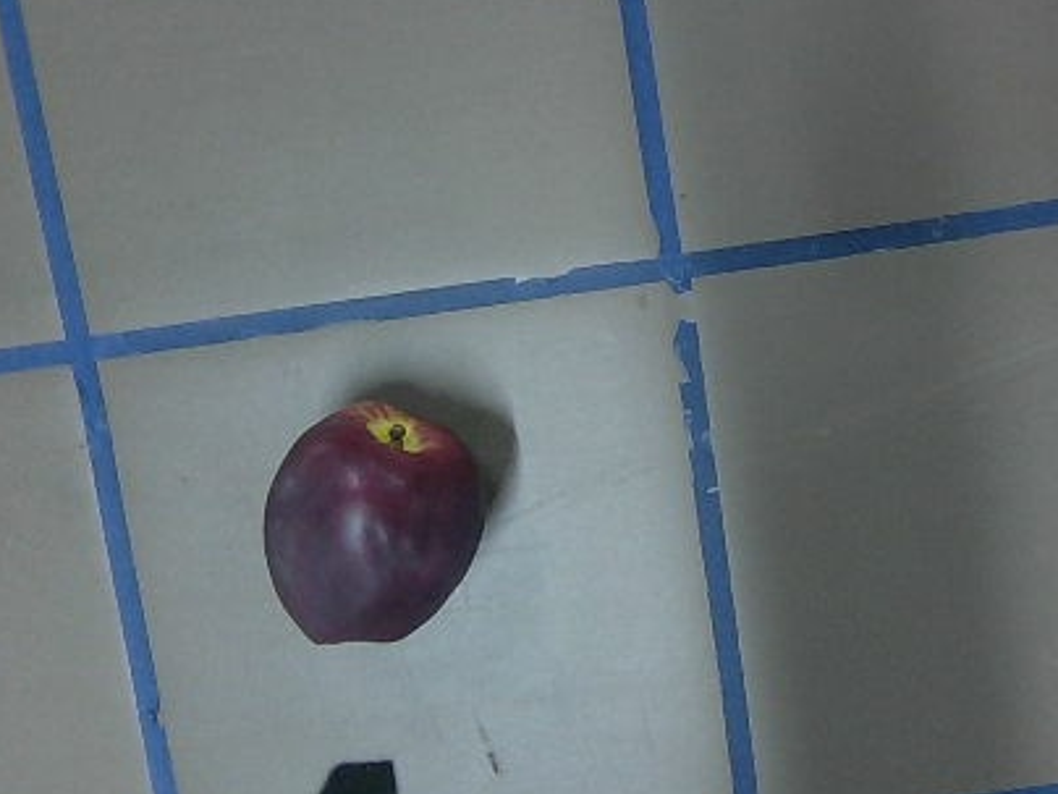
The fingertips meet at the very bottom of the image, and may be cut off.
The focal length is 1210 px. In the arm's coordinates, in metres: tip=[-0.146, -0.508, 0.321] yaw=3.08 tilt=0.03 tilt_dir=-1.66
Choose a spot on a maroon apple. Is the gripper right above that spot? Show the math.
Maroon apple: at (373, 522)
Spot straight below the gripper: (704, 418)
Gap right in the picture ≈ -0.118 m
Gap up in the picture ≈ -0.025 m
Picture right, in the arm's axes = (cos(yaw), sin(yaw)) = (cos(3.08), sin(3.08)) = (-0.998, 0.062)
Picture up, in the arm's axes = (-sin(yaw), cos(yaw)) = (-0.062, -0.998)
Move = gap right * picture right + gap up * picture up = -0.118 * (-0.998, 0.062) + (-0.025) * (-0.062, -0.998) = (0.119, 0.018) m
Goal = tip + move = (-0.146, -0.508) + (0.119, 0.018) = (-0.027, -0.490) m
Distance to move = sqrt(0.119^2 + 0.018^2) = 0.120 m
Lined up (within 0.02 m)? 0.120 >= 0.02, so no
